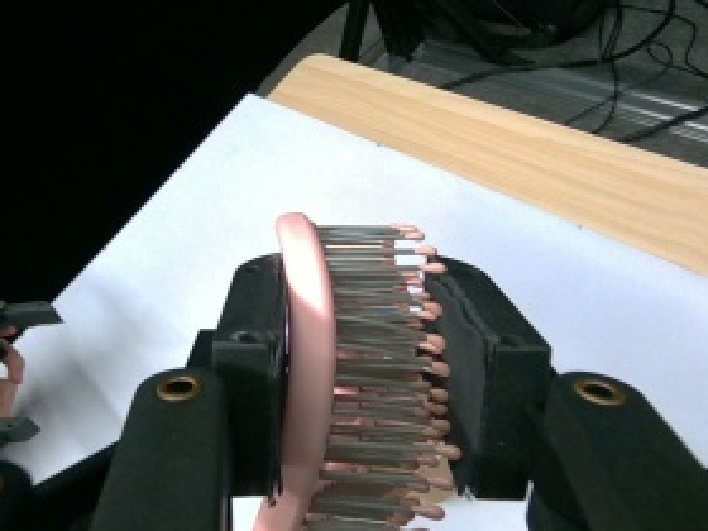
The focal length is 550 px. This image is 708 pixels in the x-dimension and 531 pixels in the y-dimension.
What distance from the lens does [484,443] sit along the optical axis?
80mm

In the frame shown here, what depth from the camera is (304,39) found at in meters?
1.478

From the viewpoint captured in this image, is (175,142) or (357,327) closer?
(357,327)

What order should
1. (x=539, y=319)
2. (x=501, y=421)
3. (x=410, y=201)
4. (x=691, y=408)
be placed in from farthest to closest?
(x=410, y=201)
(x=539, y=319)
(x=691, y=408)
(x=501, y=421)

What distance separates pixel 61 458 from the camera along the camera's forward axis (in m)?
0.465

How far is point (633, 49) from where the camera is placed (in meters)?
1.362

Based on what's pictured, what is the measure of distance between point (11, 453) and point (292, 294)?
53.2cm

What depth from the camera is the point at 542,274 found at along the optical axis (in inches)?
16.39

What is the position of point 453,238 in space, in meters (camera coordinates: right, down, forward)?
(0.079, -0.022, 0.454)

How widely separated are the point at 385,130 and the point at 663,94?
992 millimetres

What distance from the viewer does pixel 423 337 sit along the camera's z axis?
95 mm

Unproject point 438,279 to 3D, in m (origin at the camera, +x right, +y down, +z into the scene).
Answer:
(0.015, 0.002, 0.099)

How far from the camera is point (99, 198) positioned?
1.177 metres

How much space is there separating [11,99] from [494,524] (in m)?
1.057

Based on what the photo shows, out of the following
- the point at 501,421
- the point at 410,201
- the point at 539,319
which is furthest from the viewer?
the point at 410,201

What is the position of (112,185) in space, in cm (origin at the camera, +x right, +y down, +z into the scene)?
(-54.6, -18.0, 119.0)

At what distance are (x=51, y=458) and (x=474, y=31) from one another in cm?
136.9

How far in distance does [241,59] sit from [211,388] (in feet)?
4.537

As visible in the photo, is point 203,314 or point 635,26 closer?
point 203,314

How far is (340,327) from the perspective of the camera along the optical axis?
0.095m

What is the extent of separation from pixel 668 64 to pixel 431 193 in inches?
44.27

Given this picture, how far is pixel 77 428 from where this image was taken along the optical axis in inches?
18.75
